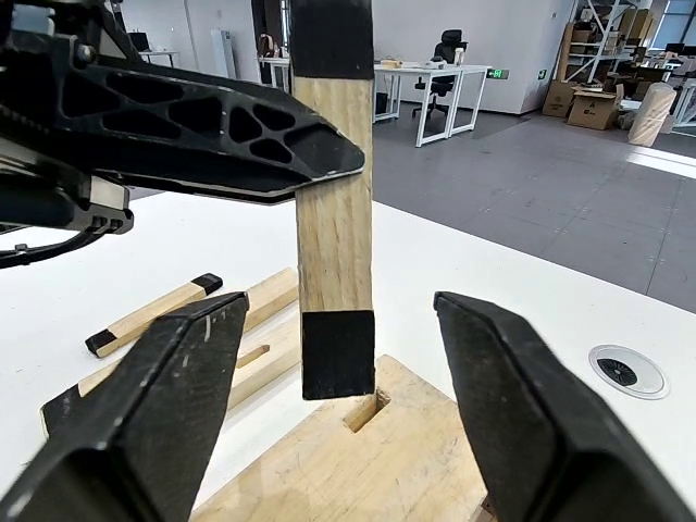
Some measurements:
please estimate depth for point <345, 298>
(in centimetres)
~11.1 cm
Find which of point <367, 176> and point <659, 415> lies farther from the camera.
point <659, 415>
Compute the depth of point <663, 344> in camera coordinates. (in centimetres)
~30.7 cm
Can you tell if point <215, 349> is more than 20 cm away from the camera?
no
How far does the camera sit from point <551, 358>, in centimetres?
~6.3 cm
